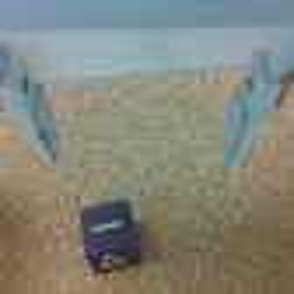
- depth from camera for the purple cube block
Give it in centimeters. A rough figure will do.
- Roughly 24 cm
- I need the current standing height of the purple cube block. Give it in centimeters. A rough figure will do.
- Roughly 4 cm
